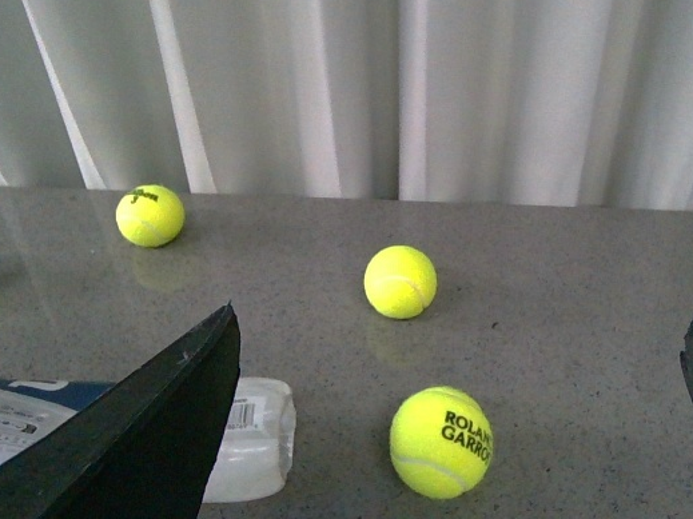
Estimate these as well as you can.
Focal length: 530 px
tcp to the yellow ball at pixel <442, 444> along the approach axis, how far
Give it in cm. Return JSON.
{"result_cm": 13.2}
